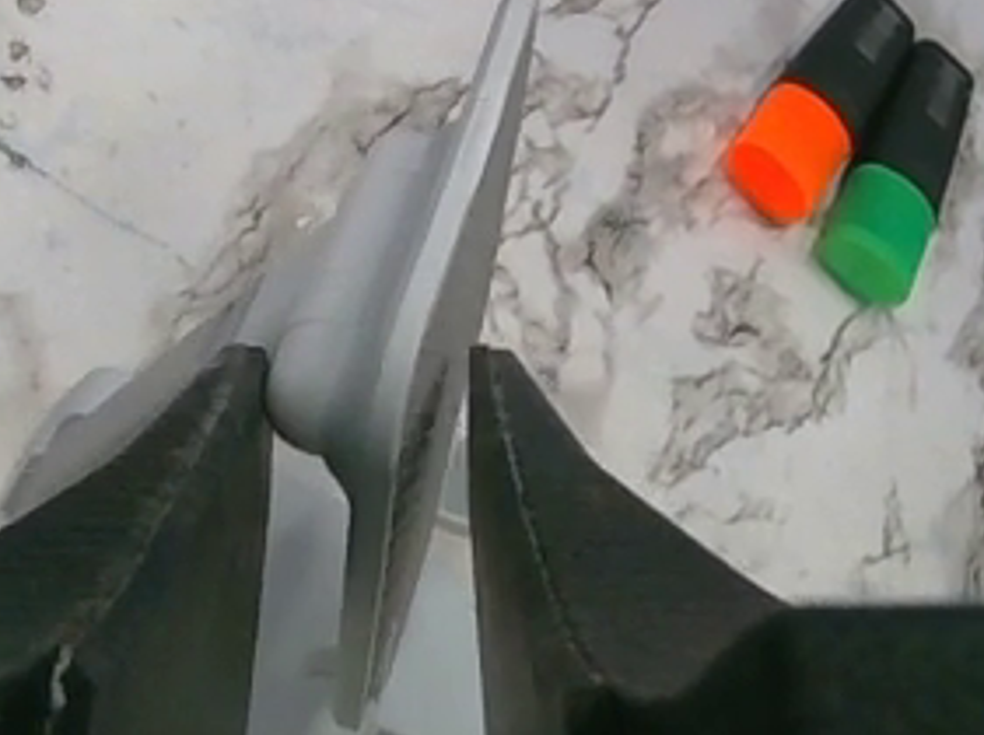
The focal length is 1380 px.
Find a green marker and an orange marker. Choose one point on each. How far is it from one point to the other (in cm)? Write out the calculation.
Green marker: at (884, 208), depth: about 35.6 cm
Orange marker: at (807, 127), depth: about 35.4 cm
Offset across the image: about 2.9 cm
Depth offset = 35.6 - 35.4 = 0.2 cm
Distance = sqrt(offset across the image^2 + depth offset^2) = sqrt(2.9^2 + 0.2^2) = 2.9 cm
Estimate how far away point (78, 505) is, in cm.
9.9
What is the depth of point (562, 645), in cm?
7.3
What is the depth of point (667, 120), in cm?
35.2
